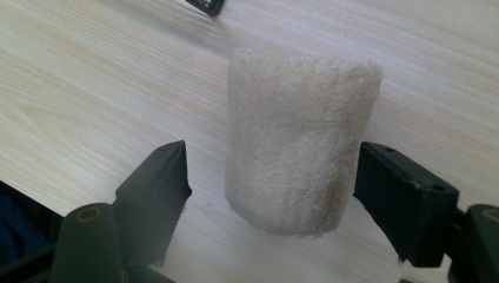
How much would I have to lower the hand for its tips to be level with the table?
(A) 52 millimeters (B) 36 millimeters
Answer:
(A)
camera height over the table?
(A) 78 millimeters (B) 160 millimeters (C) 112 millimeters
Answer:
(B)
